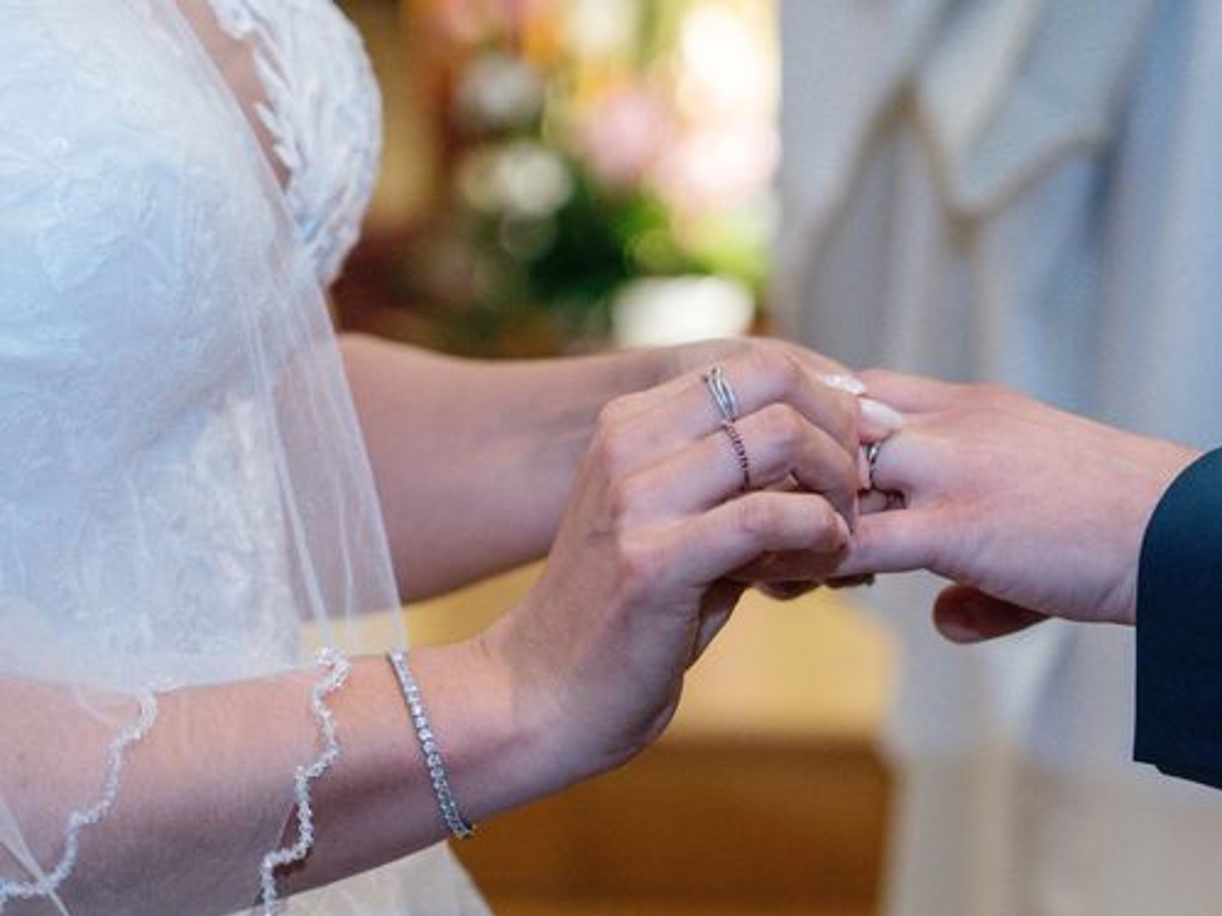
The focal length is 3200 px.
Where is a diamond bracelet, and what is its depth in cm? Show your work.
Location: (429, 748)
Edges: (395, 650), (461, 838)
Size in the image = sqrt((461 - 395)**2 + (838 - 650)**2) = 199 px
Real size ~ 6.0 cm
Distance from the camera = focal length * real size / size in the image = 3200 * 6.0 / 199 = 96.5 cm
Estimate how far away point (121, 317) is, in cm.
98.3
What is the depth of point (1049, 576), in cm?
103.2
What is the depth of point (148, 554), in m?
1.015
